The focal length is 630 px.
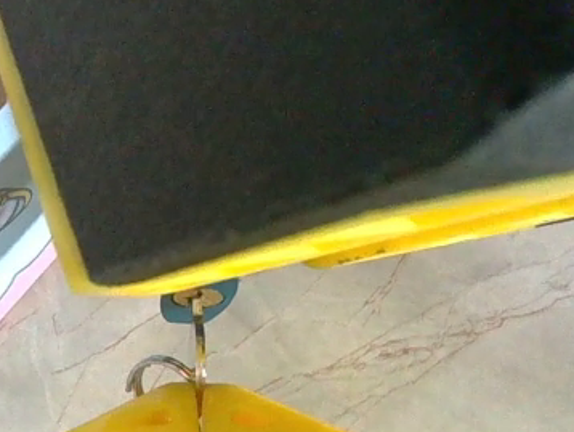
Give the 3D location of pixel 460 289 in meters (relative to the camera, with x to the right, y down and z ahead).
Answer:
(0.038, 0.016, 0.149)

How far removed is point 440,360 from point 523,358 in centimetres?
1.8

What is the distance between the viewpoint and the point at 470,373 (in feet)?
0.465

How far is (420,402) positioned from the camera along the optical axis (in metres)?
0.138

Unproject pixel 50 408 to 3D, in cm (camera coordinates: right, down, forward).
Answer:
(-4.9, 4.0, 12.8)

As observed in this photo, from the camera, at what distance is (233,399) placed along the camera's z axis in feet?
0.283

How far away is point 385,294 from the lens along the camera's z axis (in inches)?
5.76

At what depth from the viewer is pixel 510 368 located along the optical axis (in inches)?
5.64

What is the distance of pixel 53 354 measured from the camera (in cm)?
13.2

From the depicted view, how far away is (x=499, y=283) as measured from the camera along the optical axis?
0.494 feet

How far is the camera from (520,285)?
0.151 metres

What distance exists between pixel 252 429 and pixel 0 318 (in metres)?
0.079

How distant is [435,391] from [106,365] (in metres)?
0.070

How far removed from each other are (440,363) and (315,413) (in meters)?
0.029

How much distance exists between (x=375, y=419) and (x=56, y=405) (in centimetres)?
6.6

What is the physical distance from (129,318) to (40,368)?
0.84 inches

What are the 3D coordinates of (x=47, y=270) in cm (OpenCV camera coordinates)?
(-5.5, 1.3, 13.9)

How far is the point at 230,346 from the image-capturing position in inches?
5.42
